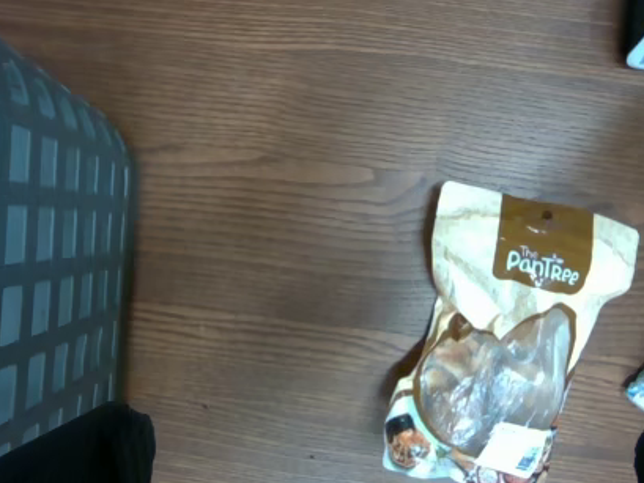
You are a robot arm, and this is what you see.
> Which is closest to the camera between point (63, 43) and point (621, 230)?
point (621, 230)
> What's the distance from my viewpoint to point (356, 348) (cm)?
39.5 centimeters
> How far back from the lens is point (236, 170) (cm)?
40.5 centimeters
> Point (564, 84) — depth (cm)?
37.5 centimeters
> I'm wondering how far point (356, 348) is from point (60, 372). Use cm.
19.5 centimeters
> Taking depth into account, what's the distance between point (63, 43) and point (232, 106) (cm)?
13.7 centimeters
> Checking: how far is point (564, 84) from point (236, 170) (cm)?
26.1 centimeters
> Which lies at the greater depth: point (60, 372) or point (232, 106)?
point (232, 106)
